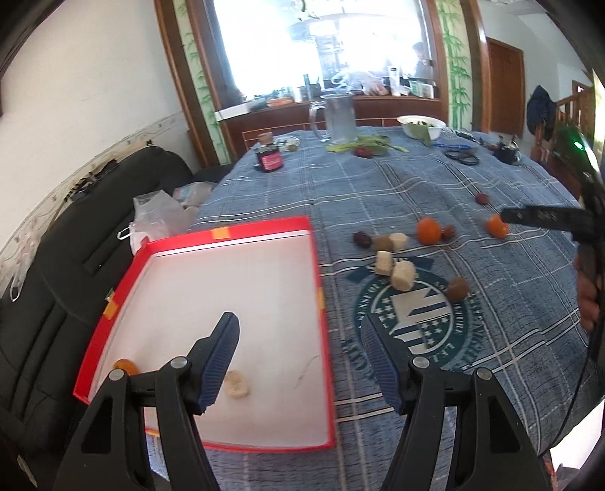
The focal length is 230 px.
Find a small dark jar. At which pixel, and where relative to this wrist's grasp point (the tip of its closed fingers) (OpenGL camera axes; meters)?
(269, 159), offset (-0.068, 0.251, -0.359)

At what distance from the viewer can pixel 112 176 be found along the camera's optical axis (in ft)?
2.656

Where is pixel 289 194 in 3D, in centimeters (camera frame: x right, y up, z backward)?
(-1.8, 11.0, -40.7)

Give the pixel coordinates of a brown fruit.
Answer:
(458, 289)

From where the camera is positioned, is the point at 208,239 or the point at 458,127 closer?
the point at 208,239

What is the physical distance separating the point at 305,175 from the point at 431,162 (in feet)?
0.906

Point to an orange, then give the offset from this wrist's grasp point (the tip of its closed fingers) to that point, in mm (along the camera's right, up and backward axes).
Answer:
(428, 231), offset (151, 63, -113)

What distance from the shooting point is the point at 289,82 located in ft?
3.513

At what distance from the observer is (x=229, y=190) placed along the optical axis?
45.7cm

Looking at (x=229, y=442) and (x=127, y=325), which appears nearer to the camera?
(x=229, y=442)

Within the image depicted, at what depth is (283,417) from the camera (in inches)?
5.63

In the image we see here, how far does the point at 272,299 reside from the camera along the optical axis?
0.764ft

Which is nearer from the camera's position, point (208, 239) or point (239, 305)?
point (239, 305)

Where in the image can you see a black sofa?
(76, 242)

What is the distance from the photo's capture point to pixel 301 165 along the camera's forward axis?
497 millimetres

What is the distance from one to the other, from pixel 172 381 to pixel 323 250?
0.238m

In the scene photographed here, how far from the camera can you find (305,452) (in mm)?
120

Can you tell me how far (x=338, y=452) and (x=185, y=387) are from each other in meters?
0.126

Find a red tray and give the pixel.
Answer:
(313, 272)

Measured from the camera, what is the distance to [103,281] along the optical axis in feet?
2.257

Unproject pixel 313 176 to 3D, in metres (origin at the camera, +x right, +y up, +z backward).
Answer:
(0.026, 0.155, -0.442)

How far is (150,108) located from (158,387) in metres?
1.709

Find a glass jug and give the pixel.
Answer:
(338,117)
